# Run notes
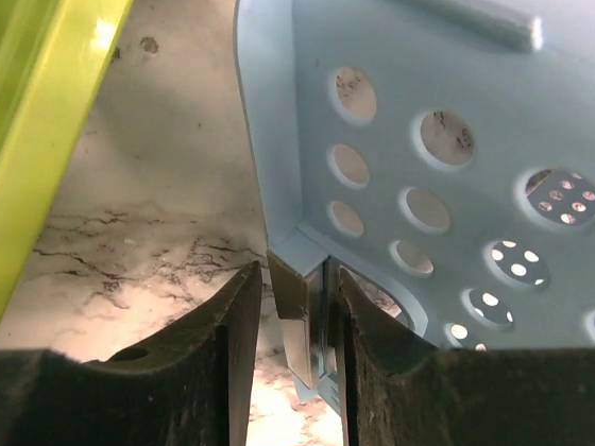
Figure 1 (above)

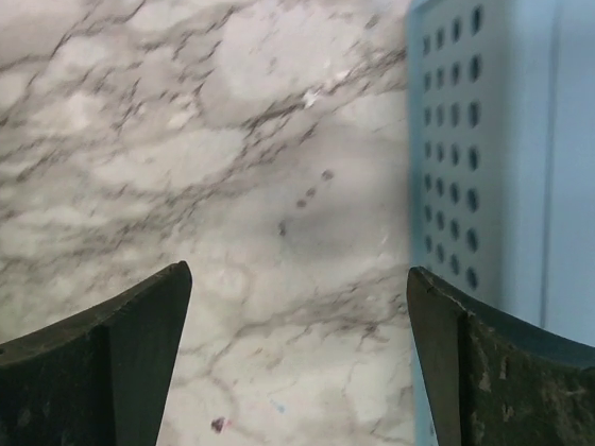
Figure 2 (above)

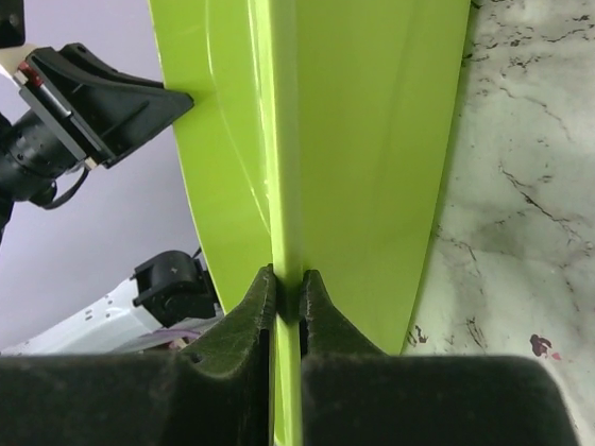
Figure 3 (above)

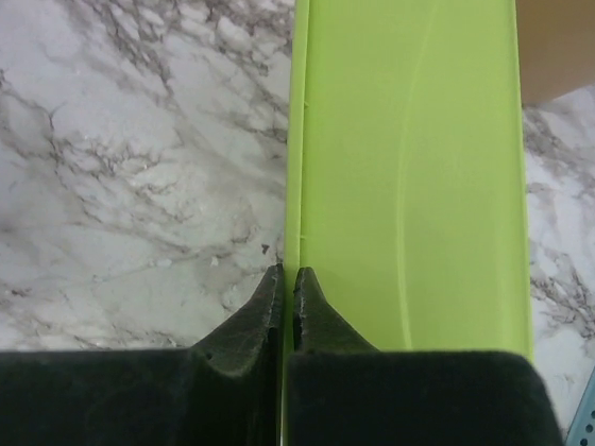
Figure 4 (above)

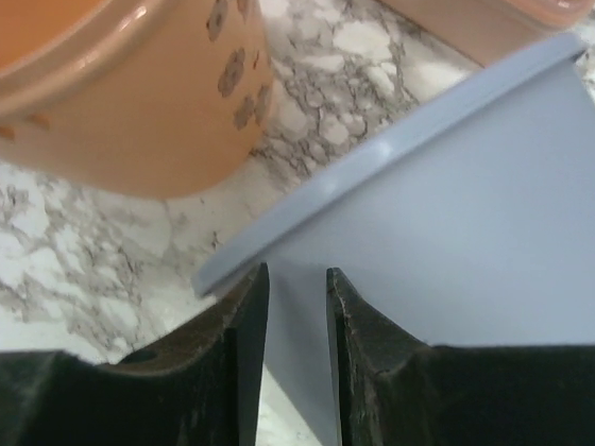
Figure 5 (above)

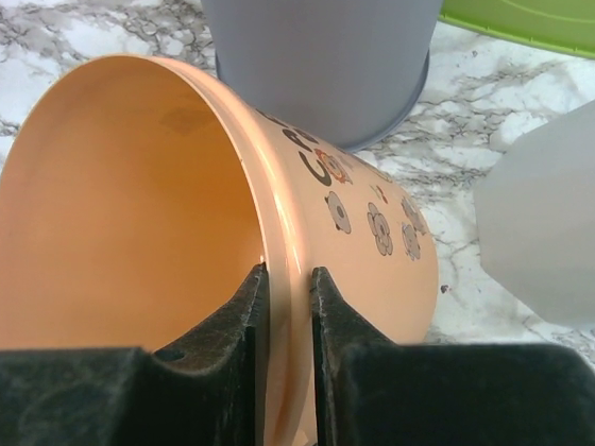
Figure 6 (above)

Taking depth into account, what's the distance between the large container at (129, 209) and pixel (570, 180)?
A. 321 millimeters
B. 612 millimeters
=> A
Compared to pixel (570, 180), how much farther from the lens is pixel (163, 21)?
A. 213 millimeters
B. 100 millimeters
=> A
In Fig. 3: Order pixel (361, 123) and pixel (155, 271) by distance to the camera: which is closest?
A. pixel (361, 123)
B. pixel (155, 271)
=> A
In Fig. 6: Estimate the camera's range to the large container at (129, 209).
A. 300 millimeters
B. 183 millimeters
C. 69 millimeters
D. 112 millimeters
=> A
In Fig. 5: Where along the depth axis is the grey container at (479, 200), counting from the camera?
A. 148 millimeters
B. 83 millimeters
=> A
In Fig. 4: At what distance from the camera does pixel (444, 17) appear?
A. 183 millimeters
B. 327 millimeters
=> A
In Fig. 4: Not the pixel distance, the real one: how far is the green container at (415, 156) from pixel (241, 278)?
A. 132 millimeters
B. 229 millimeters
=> B
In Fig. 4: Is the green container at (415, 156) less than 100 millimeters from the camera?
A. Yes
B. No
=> B
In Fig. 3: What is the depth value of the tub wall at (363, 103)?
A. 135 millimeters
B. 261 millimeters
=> A
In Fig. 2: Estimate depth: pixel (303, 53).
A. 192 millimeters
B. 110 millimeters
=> A
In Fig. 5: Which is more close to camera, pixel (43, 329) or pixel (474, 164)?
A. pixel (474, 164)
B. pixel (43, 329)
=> A
